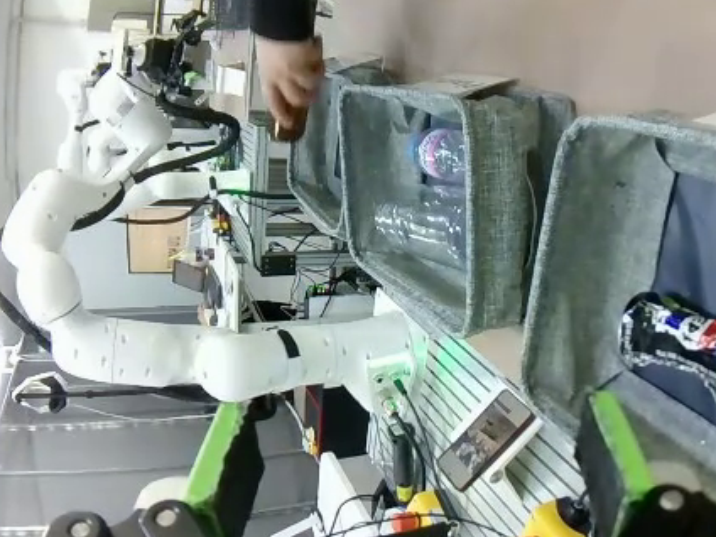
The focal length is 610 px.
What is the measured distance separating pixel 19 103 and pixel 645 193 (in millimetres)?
6218

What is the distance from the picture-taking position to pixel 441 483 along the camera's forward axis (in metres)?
1.04

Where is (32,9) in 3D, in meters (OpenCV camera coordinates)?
(-3.225, -2.455, 4.994)

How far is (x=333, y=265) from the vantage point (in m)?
2.79

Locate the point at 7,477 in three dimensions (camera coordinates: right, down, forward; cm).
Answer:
(-249.9, 149.1, 366.7)

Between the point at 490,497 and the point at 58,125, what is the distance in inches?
228.83

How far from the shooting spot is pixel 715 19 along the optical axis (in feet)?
1.13

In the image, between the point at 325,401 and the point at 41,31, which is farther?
the point at 41,31

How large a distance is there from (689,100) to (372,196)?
17.49 inches

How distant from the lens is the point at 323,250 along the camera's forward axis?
9.038 feet

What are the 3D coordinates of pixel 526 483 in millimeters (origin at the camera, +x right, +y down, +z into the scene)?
(232, 307, 804)

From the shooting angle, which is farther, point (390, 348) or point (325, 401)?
point (325, 401)

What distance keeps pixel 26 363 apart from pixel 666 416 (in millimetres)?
5729

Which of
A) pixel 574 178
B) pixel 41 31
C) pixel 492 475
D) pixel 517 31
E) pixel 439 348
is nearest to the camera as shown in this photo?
pixel 574 178

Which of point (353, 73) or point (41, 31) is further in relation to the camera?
point (41, 31)

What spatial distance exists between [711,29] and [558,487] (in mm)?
606

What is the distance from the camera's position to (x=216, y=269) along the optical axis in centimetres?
292.5

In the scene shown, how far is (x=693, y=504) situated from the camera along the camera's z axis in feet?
0.31

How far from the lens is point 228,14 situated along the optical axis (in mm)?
2213

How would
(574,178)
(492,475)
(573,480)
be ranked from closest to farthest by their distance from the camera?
(574,178), (573,480), (492,475)

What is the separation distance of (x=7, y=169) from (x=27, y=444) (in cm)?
263.1

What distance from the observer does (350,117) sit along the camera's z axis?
0.72 meters

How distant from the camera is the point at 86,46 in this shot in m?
5.28
